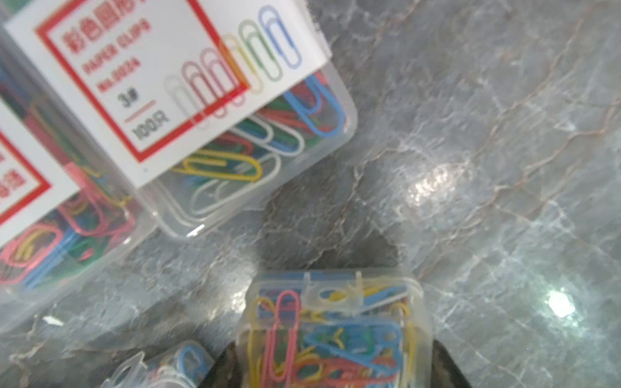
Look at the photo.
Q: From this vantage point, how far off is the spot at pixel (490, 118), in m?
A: around 0.090 m
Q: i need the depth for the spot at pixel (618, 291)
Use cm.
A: around 11.1 cm
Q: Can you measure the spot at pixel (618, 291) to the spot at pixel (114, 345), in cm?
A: around 18.0 cm
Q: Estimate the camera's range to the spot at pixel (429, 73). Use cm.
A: around 8.6 cm
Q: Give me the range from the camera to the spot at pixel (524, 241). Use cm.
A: around 10.4 cm
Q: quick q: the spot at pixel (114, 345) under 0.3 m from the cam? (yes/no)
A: yes
